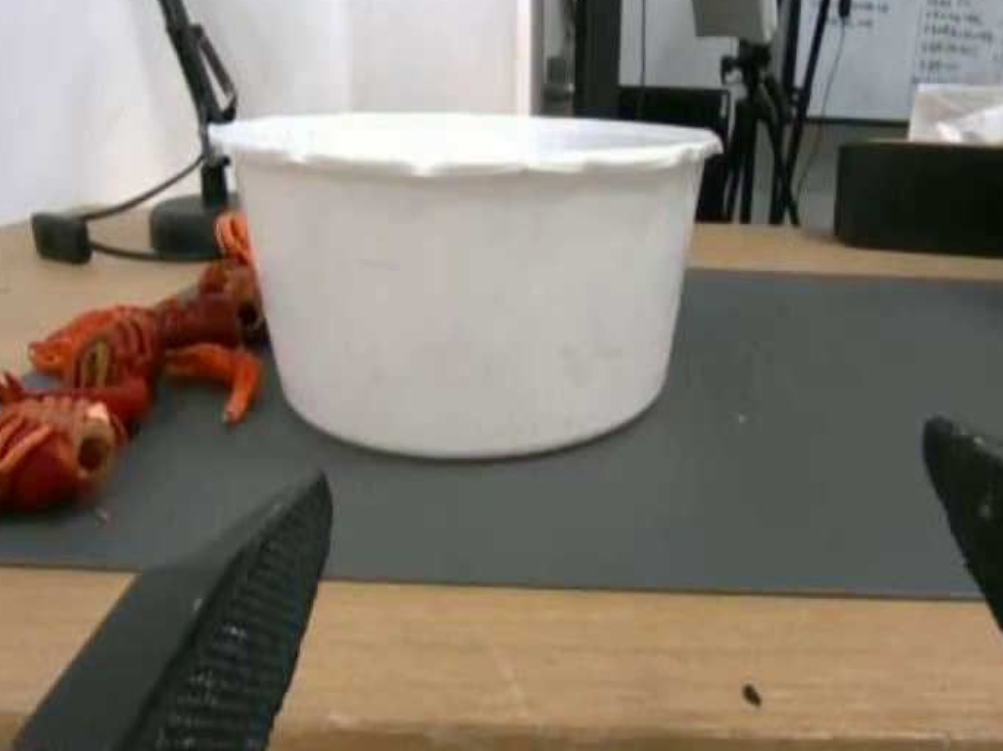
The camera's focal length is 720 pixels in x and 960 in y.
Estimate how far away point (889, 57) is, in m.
2.529
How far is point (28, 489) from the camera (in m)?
0.230
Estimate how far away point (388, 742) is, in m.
0.168
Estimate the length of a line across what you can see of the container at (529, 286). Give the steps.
True span ≈ 17.1 cm
Edge pixels: (261, 286), (681, 286)
Span in pixels = 681 − 261 = 420 px
